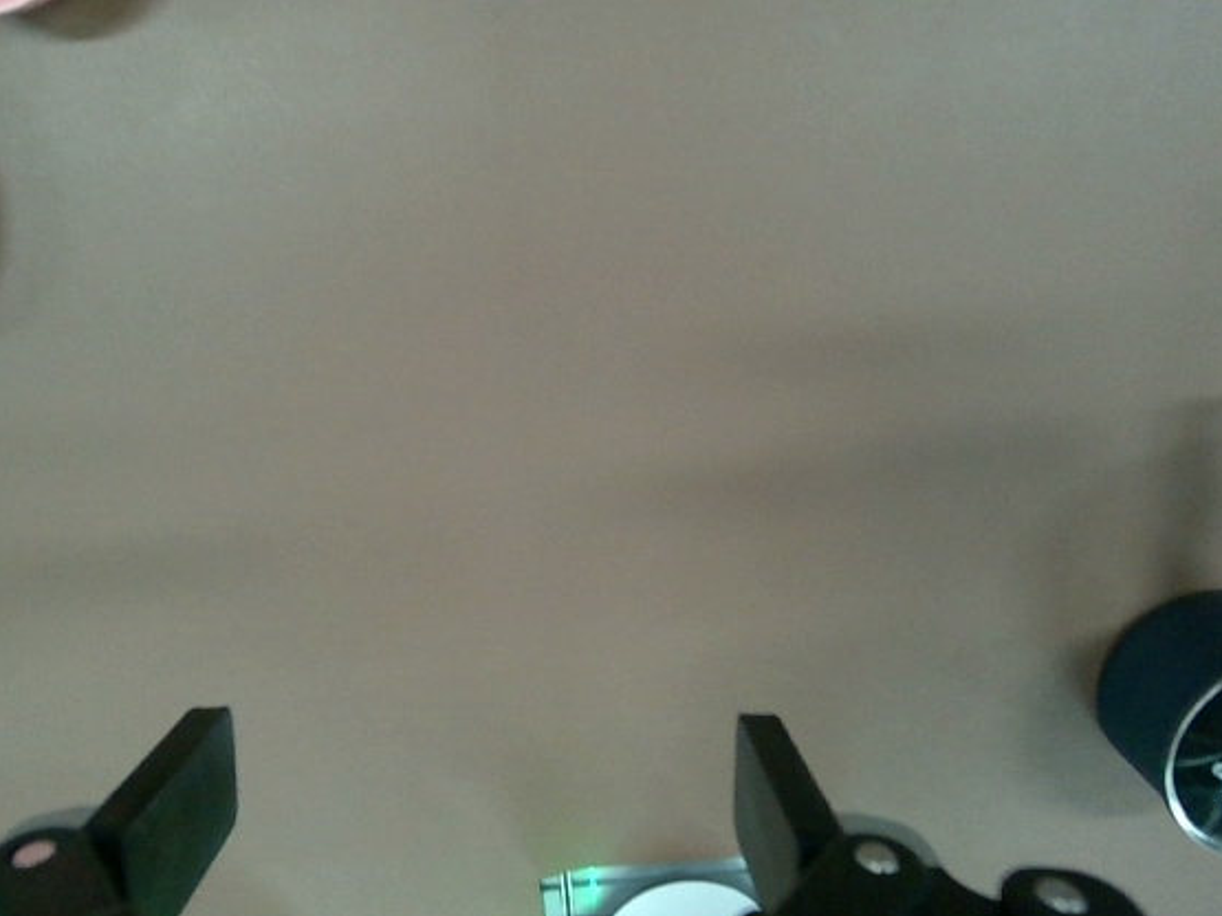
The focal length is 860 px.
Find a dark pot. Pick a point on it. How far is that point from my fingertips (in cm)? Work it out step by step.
Where the fingertips would meet: at (493, 734), depth ≈ 16.4 cm
Dark pot: at (1183, 718), depth ≈ 54.1 cm
Forward = object depth - fingertip depth = 54.1 - 16.4 = 37.7 cm
Right of the fingertips ≈ 41.7 cm
Down from the fingertips ≈ 12.9 cm
Distance = sqrt(forward^2 + right^2 + down^2) = sqrt(37.7^2 + 41.7^2 + 12.9^2) = 57.7 cm
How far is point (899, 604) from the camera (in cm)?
61.2
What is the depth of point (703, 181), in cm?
52.6
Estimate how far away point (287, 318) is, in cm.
54.7
